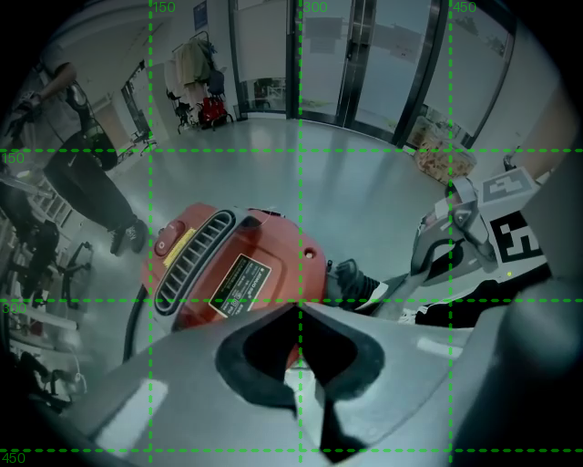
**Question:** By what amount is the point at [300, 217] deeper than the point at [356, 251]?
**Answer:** 9.8 cm

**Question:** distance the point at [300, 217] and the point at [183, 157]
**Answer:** 152.3 cm

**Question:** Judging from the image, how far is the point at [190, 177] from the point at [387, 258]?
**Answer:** 145.5 cm

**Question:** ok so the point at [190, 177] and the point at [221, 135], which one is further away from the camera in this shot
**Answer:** the point at [221, 135]

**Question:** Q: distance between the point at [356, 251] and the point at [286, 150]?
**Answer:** 98.9 cm

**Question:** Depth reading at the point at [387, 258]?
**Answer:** 56.8 cm

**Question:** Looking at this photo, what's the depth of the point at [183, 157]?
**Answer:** 115.0 cm

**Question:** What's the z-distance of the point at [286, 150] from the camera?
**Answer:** 106.6 cm

